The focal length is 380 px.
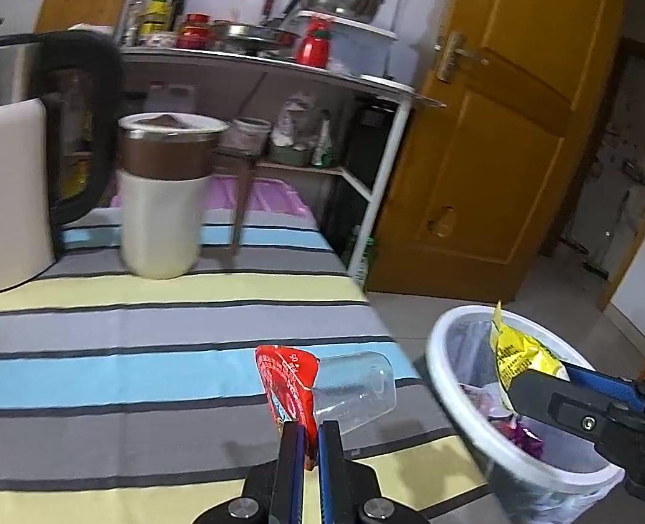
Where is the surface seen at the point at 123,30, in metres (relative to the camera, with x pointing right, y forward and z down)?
(-0.624, 0.962, -0.791)

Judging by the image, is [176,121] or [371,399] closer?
[371,399]

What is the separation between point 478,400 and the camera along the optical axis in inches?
14.55

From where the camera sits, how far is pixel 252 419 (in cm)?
21.7

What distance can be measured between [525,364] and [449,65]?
45.97 inches

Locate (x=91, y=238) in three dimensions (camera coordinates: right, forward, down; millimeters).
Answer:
(-245, 358, -35)

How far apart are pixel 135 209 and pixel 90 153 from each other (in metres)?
0.07

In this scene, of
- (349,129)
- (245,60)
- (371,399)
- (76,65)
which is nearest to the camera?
(371,399)

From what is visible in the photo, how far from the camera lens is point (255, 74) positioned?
122.8cm

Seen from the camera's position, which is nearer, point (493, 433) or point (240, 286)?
point (493, 433)

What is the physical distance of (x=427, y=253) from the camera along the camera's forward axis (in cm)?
139.3

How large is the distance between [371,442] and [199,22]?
4.151 ft

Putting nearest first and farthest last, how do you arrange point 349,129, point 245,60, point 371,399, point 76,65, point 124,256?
point 371,399 < point 76,65 < point 124,256 < point 245,60 < point 349,129

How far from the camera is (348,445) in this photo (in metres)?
0.22

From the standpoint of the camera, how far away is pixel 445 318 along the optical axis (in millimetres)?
370

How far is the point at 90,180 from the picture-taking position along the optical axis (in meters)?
0.28

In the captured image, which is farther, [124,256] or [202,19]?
[202,19]

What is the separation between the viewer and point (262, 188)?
3.814 ft

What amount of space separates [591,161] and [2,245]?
3421 mm

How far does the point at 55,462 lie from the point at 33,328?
0.12 m

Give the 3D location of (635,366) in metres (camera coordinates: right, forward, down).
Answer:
(1.842, 1.628, 0.499)

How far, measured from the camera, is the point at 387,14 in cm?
121.7

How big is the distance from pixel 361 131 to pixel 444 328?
1.08 metres
